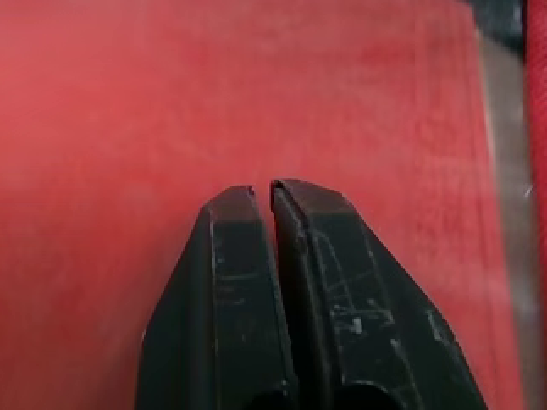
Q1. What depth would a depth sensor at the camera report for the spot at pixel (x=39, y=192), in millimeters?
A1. 116 millimetres

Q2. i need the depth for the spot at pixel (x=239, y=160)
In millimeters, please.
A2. 121 millimetres

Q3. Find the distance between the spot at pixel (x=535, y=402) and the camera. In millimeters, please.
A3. 102 millimetres

